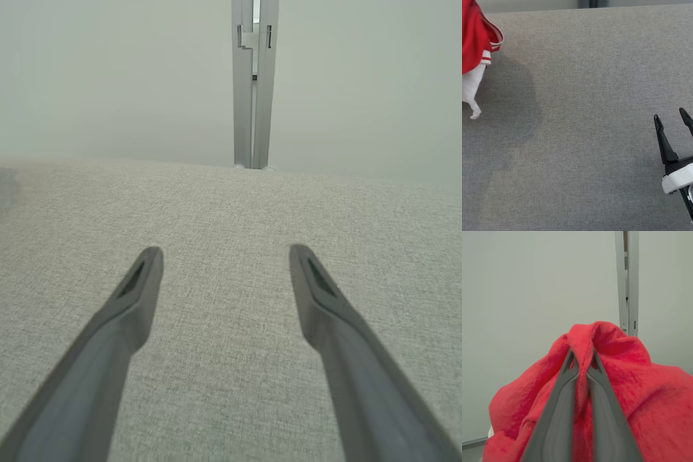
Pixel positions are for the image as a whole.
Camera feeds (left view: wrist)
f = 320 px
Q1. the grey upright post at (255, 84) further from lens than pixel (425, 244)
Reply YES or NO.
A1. YES

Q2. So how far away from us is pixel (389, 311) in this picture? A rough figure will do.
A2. Roughly 0.20 meters

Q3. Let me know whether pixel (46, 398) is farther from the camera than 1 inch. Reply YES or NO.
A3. YES

